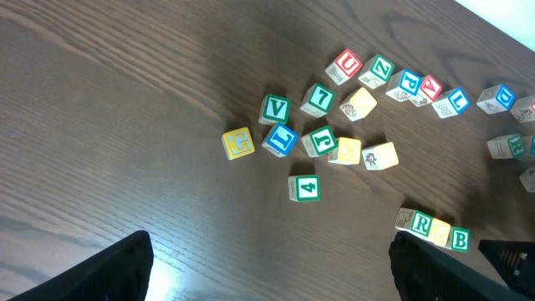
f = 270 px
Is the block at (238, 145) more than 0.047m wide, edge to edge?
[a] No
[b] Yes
a

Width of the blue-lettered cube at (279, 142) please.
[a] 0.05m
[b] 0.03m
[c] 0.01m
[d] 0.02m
b

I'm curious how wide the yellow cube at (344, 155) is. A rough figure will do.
0.03m.

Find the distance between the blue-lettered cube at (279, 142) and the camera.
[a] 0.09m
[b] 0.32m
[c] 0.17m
b

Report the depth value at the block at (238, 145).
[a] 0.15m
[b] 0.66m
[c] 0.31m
c

